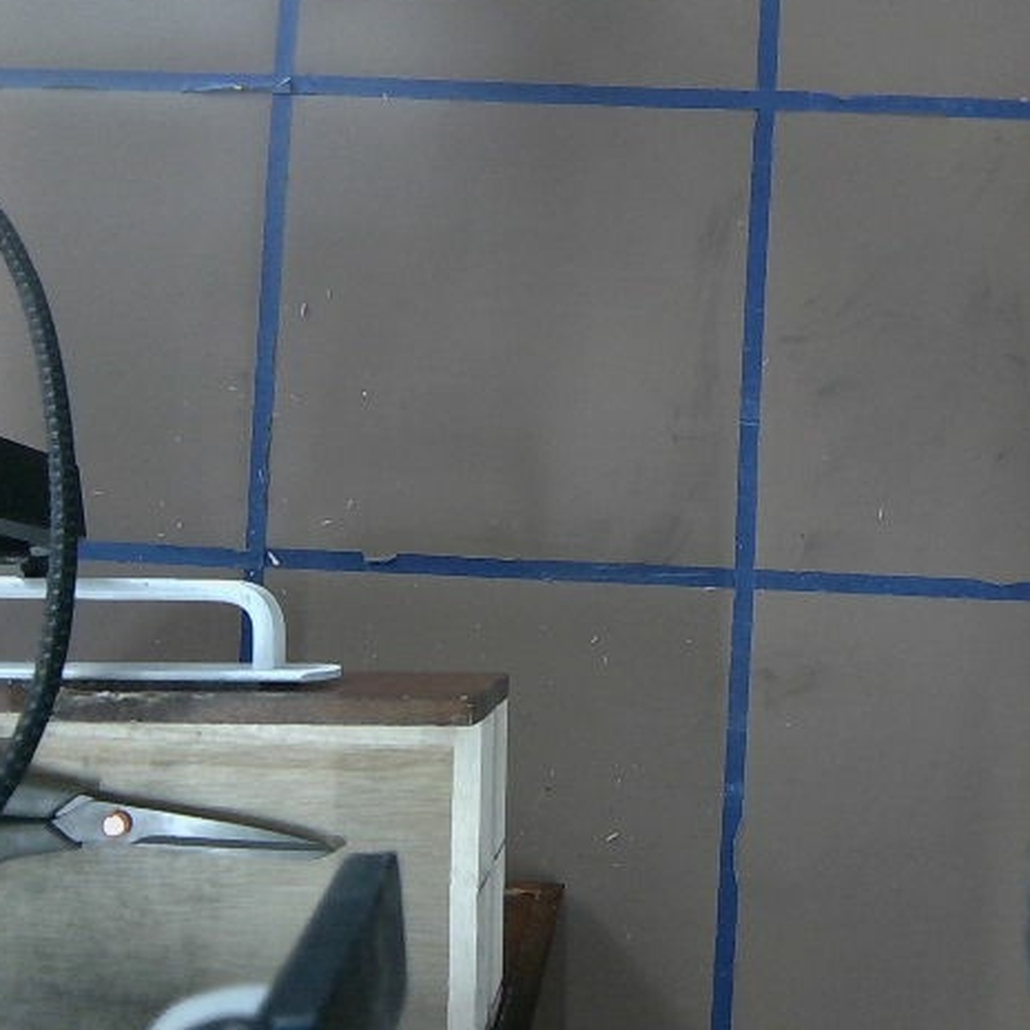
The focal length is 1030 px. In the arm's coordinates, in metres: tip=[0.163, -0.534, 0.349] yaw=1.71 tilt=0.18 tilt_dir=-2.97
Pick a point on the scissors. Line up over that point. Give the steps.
Scissors: pixel (54, 814)
Going straight down, the gripper lands at: (669, 672)
Gap right in the picture ~ -0.225 m
Gap up in the picture ~ -0.034 m
Picture right, in the arm's axes = (cos(yaw), sin(yaw)) = (cos(1.71), sin(1.71)) = (-0.139, 0.990)
Picture up, in the arm's axes = (-sin(yaw), cos(yaw)) = (-0.990, -0.139)
Move = gap right * picture right + gap up * picture up = -0.225 * (-0.139, 0.990) + (-0.034) * (-0.990, -0.139) = (0.065, -0.218) m
New position = tip + move = (0.163, -0.534) + (0.065, -0.218) = (0.228, -0.752) m
Length of the move = sqrt(0.065**2 + (-0.218)**2) = 0.227 m
Lined up before moving (within 0.02 m)? 0.227 >= 0.02, so no
